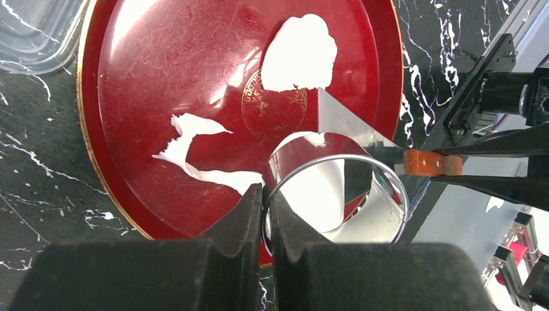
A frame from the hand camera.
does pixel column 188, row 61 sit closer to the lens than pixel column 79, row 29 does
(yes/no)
No.
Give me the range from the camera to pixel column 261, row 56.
9.4 inches.
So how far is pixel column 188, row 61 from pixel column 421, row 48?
11.7 inches.
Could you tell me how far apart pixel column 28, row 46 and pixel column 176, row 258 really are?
7.8 inches.
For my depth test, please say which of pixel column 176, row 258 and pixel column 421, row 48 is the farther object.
Pixel column 421, row 48.
